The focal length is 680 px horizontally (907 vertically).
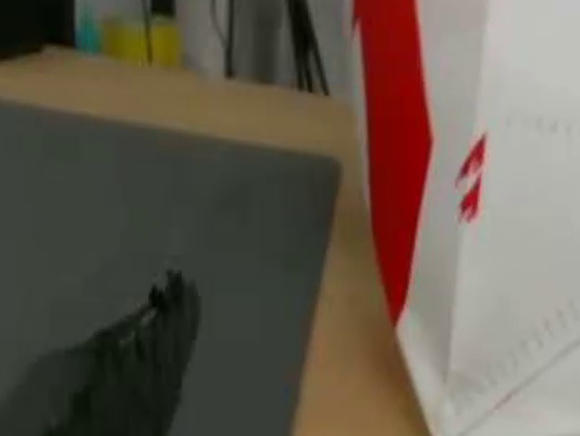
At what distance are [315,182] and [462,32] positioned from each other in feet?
0.98

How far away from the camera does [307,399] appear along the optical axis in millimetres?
270

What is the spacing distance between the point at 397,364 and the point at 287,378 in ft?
0.17

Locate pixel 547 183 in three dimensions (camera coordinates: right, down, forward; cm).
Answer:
(8.8, -0.9, 22.2)

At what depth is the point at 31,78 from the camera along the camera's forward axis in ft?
2.35

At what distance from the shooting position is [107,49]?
1.13 meters

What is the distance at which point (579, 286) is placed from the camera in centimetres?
22.3

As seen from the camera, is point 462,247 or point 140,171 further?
point 140,171

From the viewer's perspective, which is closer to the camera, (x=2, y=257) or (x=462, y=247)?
(x=462, y=247)

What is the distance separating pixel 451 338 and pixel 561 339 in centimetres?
3.9

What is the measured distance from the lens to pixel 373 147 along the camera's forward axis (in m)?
0.29

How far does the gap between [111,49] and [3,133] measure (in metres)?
0.64

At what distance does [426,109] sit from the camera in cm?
24.7

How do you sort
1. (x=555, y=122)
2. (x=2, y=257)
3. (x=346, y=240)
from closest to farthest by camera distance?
(x=555, y=122) < (x=2, y=257) < (x=346, y=240)

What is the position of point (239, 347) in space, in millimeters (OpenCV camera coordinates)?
(-21, 43, 300)

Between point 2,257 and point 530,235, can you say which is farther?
point 2,257

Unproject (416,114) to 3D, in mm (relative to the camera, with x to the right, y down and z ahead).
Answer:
(48, -29, 252)

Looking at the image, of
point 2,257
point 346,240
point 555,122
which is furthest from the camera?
point 346,240

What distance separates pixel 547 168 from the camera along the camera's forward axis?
222mm

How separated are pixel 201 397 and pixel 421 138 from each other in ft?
0.36

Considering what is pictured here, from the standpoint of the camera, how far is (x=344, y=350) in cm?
30.6

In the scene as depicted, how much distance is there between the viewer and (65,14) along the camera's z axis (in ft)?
3.28

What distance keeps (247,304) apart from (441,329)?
122 millimetres
